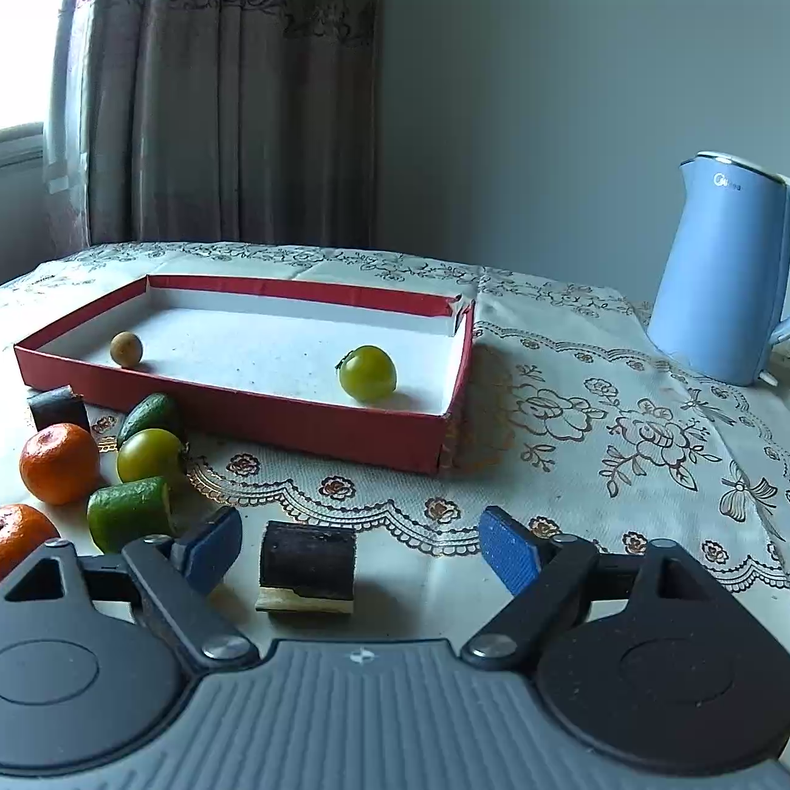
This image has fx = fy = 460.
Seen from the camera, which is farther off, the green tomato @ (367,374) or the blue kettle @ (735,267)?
blue kettle
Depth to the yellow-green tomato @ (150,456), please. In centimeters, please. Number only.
19.4
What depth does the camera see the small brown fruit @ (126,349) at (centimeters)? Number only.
30.1
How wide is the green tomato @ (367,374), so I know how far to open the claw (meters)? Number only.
0.035
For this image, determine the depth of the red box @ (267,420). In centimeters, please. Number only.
23.1
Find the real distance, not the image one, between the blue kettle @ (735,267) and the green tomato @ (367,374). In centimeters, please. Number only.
38.4
